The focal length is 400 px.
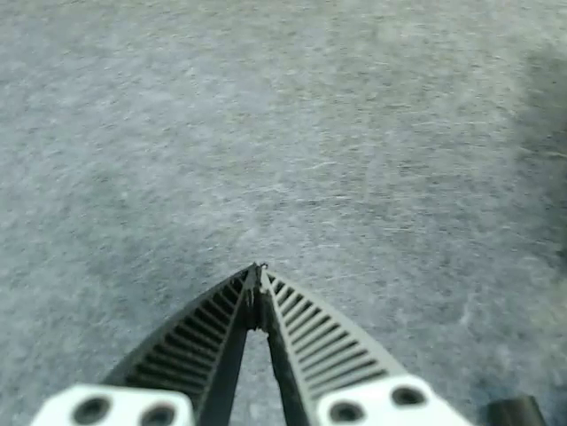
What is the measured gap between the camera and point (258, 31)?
0.313 meters

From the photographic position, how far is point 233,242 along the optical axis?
0.715 ft

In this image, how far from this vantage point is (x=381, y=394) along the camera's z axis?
0.075 m

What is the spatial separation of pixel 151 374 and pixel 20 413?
0.475 ft

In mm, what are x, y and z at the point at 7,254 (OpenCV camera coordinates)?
(-155, 24, 225)

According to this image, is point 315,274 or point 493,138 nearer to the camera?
point 315,274

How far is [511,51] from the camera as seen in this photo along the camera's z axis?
281 millimetres

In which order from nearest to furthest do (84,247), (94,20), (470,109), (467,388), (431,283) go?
(467,388) < (431,283) < (84,247) < (470,109) < (94,20)

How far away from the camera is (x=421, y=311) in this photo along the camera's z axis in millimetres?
191

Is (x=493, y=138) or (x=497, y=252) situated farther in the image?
(x=493, y=138)

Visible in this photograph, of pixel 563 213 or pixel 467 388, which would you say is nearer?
pixel 467 388

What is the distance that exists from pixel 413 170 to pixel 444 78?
8.3cm

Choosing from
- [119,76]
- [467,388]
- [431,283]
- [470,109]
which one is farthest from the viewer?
[119,76]

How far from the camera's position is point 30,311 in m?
0.206

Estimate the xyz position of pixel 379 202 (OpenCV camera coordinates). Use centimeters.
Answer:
(5.4, -0.5, 22.4)

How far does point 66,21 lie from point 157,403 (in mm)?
368

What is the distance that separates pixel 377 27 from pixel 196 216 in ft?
0.666

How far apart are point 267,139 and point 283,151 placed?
0.014 m

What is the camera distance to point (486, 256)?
204 mm

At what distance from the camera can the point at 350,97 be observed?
269 millimetres

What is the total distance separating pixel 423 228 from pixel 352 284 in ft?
0.166

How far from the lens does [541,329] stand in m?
0.183

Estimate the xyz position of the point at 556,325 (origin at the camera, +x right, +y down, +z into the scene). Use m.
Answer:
(0.126, 0.052, 0.184)
